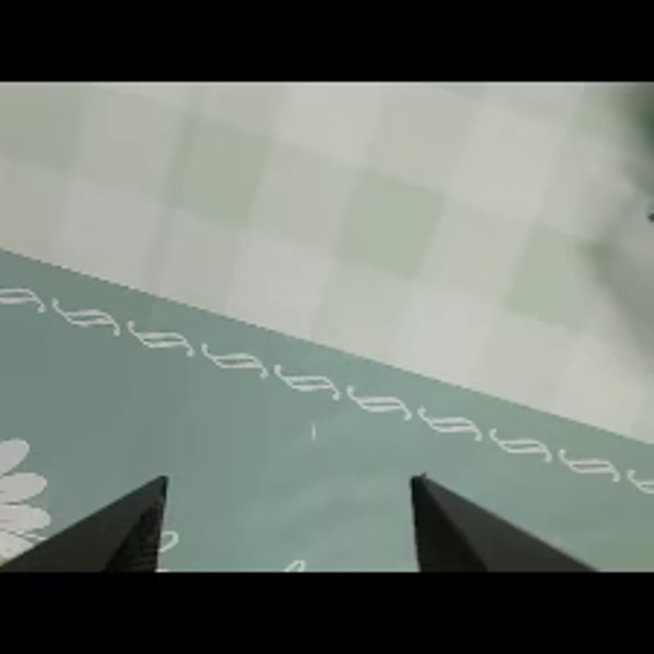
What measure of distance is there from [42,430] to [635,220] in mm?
293

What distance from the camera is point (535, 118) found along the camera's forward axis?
291 millimetres

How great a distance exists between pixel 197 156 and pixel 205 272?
0.051 metres

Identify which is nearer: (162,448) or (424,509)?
(424,509)

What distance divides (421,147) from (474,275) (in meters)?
0.063

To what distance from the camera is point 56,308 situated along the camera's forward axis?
1.018ft

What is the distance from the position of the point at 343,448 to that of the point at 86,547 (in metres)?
0.199

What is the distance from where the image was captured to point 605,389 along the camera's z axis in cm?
32.5

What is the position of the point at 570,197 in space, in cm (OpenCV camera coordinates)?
(12.8, -7.5, 30.0)

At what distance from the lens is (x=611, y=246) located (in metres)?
0.307

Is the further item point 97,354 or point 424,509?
point 97,354

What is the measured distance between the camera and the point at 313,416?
1.064 ft

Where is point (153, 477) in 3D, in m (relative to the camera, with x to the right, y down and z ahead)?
(-0.064, 0.056, 0.330)

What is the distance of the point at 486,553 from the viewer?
0.472ft

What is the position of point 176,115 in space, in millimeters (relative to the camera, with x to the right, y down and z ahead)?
(-46, -107, 289)

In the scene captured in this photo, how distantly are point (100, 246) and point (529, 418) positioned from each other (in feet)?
0.722

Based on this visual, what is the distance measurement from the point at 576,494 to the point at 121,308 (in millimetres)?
243

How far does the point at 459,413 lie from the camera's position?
32.7cm

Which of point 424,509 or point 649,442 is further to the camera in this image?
point 649,442

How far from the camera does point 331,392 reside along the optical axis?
0.322 meters

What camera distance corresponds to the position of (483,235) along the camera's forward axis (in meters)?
0.304
